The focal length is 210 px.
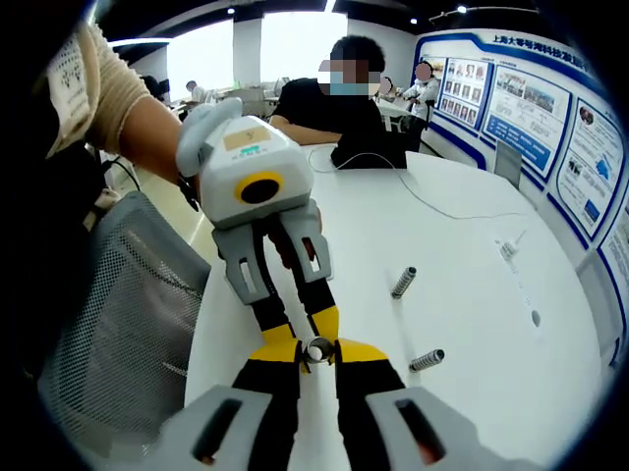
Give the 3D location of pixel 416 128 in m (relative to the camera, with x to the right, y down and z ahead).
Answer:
(1.136, -1.332, 1.939)

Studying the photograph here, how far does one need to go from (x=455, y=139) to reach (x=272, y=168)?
10.882 ft

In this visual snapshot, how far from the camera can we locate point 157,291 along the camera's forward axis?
22.2 centimetres

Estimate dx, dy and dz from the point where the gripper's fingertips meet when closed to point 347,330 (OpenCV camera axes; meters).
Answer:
(0.031, 0.042, 0.104)

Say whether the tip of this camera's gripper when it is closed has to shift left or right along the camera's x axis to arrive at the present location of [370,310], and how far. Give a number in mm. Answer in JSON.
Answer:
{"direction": "right", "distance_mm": 62}

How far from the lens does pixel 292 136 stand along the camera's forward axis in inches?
23.55

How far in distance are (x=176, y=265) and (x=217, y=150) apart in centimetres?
21.6

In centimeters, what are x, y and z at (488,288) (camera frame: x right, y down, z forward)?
(30.4, 8.3, 26.9)

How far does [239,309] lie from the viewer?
239 mm

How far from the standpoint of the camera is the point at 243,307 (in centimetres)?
24.2

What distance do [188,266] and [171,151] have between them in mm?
157

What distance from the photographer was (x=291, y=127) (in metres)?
0.597

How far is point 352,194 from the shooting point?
16.93 inches

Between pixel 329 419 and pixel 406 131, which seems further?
pixel 406 131

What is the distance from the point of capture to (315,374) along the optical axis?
0.191 meters

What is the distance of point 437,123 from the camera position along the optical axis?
2.584 metres

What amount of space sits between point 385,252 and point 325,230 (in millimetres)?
107

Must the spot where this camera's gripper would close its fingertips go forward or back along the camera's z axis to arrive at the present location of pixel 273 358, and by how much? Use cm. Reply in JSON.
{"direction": "back", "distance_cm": 4.8}

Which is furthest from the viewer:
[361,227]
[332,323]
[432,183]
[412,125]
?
[412,125]

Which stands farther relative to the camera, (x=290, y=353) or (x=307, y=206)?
(x=307, y=206)

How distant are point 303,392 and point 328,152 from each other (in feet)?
1.983

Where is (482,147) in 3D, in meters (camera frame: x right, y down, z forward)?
(2.062, -1.198, 1.786)

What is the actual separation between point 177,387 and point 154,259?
18.1 centimetres

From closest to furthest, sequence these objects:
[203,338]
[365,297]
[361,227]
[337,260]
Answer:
[203,338] < [365,297] < [337,260] < [361,227]

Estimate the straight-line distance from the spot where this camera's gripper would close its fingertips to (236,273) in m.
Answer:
0.076

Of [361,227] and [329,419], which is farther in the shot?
[361,227]

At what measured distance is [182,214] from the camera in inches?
62.56
